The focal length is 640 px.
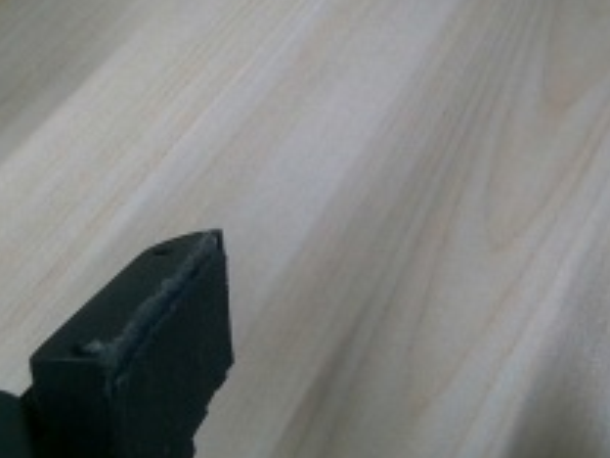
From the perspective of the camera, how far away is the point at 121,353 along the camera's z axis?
6.9 cm

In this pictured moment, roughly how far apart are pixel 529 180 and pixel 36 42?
135mm

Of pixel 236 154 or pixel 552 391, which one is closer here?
pixel 552 391

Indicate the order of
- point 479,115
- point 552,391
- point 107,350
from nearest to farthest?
point 107,350 < point 552,391 < point 479,115

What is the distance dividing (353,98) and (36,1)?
9.6cm

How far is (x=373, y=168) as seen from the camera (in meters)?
0.151

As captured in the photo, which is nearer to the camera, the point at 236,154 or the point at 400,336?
the point at 400,336

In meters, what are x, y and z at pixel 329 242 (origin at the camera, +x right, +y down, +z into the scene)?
(0.006, 0.003, 0.143)

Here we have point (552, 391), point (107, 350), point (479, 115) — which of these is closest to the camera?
point (107, 350)

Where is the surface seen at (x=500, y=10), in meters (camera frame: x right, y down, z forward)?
(0.054, -0.061, 0.171)

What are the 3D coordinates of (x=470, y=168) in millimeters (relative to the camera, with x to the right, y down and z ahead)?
(40, -14, 148)

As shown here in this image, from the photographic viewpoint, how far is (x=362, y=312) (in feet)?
0.440

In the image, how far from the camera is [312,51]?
171 mm

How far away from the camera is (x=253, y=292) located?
0.458 feet

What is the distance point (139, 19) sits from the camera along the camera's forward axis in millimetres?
184

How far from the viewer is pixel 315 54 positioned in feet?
0.560

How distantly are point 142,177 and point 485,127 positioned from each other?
0.273 feet

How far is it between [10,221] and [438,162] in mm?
99

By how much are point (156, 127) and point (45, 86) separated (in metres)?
0.034

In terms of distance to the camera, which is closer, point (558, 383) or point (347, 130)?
point (558, 383)

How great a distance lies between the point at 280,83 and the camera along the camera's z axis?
167mm

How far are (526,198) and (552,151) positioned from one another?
1.5cm

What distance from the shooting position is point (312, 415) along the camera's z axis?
126 millimetres
